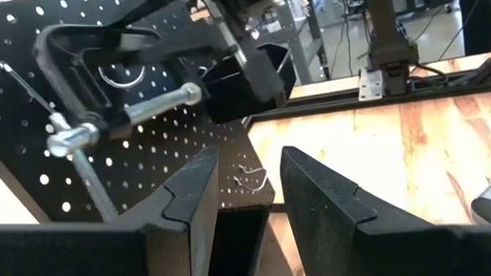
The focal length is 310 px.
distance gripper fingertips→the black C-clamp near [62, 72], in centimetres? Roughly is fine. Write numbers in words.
Eleven centimetres.
